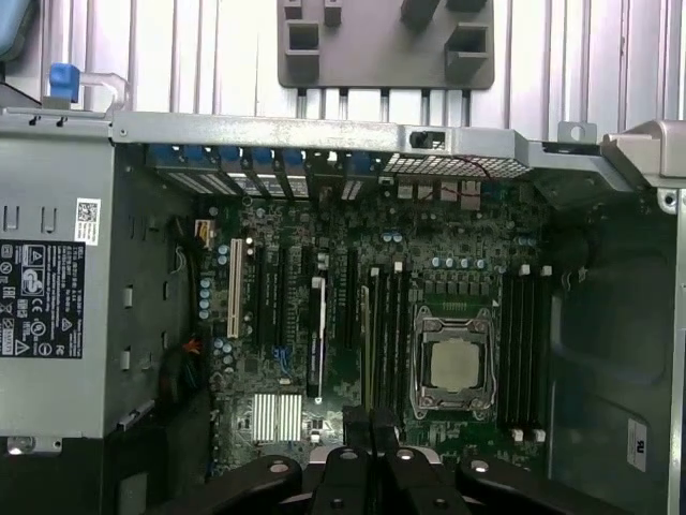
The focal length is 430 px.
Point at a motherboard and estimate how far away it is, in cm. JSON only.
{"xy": [322, 280], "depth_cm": 31.7}
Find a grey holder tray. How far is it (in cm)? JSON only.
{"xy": [386, 43], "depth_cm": 40.1}
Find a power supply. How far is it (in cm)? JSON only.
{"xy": [54, 268], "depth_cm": 23.0}
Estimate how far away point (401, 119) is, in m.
0.41
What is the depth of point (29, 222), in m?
0.23
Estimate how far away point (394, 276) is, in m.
0.38
